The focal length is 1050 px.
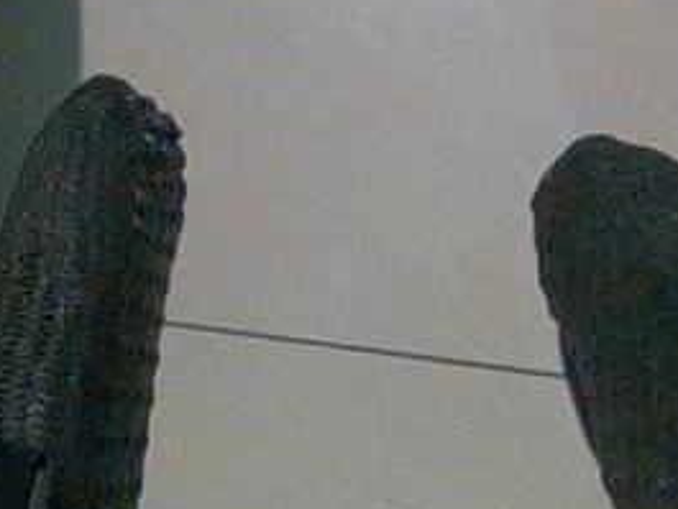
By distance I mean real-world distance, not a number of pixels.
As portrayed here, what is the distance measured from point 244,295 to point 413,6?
0.22 meters

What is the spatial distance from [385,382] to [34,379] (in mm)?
634

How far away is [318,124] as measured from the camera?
2.277ft

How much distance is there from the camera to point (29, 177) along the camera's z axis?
8.3 cm

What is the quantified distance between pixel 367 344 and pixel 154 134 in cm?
61.1

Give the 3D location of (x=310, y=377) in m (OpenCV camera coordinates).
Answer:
(-0.019, 0.079, 0.701)

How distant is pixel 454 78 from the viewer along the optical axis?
681mm

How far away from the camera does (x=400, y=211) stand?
2.261 ft

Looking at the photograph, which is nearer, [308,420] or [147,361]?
[147,361]

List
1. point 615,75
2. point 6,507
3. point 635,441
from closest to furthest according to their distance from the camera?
point 6,507
point 635,441
point 615,75

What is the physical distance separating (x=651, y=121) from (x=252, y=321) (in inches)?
11.36

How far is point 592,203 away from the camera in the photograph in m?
0.09

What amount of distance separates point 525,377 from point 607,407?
60.7 centimetres

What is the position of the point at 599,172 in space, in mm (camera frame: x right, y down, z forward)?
(23, -7, 94)

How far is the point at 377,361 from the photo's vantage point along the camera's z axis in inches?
27.34

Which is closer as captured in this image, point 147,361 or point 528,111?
point 147,361

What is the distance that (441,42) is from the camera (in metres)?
0.68

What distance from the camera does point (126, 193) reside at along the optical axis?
82 mm

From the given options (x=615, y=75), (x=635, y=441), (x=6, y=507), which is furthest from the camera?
(x=615, y=75)

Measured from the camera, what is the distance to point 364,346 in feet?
2.29

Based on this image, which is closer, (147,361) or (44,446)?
(44,446)

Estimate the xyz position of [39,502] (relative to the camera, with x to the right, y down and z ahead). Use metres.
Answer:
(-0.018, 0.015, 0.063)
